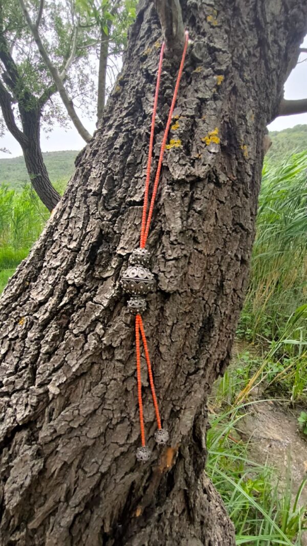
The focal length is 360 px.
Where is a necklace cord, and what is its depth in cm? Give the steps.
Position in the image: (145, 234)
Edges: (142, 447), (161, 47)
Size in pixels = √((161 - 142)² + (447 - 47)²) = 400 px
Physical size ≈ 41.5 cm
Depth = focal length · physical size / size in pixels = 360 · 41.5 / 400 = 37.4 cm
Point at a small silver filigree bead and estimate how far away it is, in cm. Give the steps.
Position in the image: (137, 280)
Edges: (122, 277), (154, 285)
Size in pixels = √((154 - 122)² + (285 - 277)²) = 33 px
Physical size ≈ 3.4 cm
Depth = focal length · physical size / size in pixels = 360 · 3.4 / 33 = 37.1 cm
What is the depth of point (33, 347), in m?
0.40
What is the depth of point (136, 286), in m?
0.37
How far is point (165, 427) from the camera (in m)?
0.40
